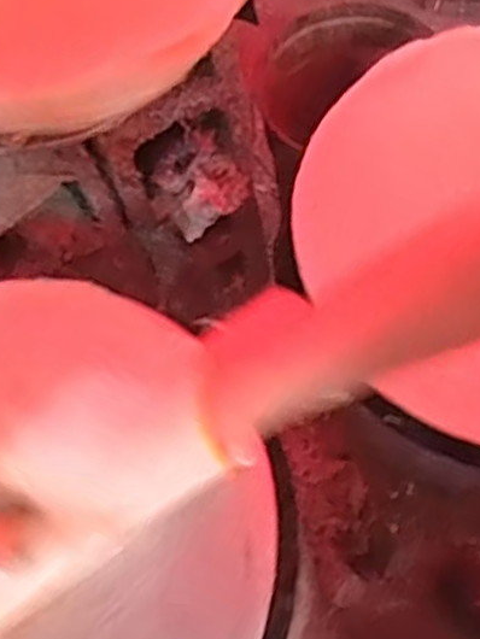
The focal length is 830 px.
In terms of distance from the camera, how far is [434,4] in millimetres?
1798

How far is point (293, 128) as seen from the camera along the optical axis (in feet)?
4.48

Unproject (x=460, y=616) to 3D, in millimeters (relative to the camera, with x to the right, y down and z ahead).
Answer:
(344, 457, 1317)

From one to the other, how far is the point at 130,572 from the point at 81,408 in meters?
0.19

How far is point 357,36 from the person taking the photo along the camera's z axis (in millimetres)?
1270

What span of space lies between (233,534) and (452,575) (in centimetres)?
90.0

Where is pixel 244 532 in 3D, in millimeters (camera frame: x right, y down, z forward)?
(5, 137, 565)

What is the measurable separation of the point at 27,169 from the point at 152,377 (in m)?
0.44

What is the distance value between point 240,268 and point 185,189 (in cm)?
43.5

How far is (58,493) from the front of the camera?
0.41 m

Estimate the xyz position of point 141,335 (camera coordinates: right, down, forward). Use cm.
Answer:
(-7.2, 1.0, 63.4)

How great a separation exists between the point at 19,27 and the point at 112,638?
54.0 centimetres

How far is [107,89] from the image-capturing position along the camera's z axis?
2.433 ft

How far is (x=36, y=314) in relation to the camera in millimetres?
647

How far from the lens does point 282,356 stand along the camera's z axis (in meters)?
0.42

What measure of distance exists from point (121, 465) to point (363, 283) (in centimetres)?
14.8

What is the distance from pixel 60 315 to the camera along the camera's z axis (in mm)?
643

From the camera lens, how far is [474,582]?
1337 millimetres
